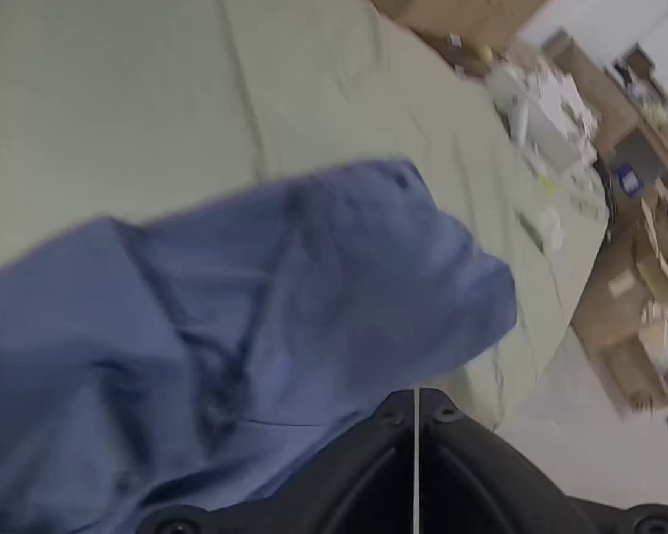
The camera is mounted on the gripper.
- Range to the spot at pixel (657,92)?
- 151.8 centimeters
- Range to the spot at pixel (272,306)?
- 19.8 centimeters
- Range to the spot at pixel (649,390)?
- 94.6 centimeters
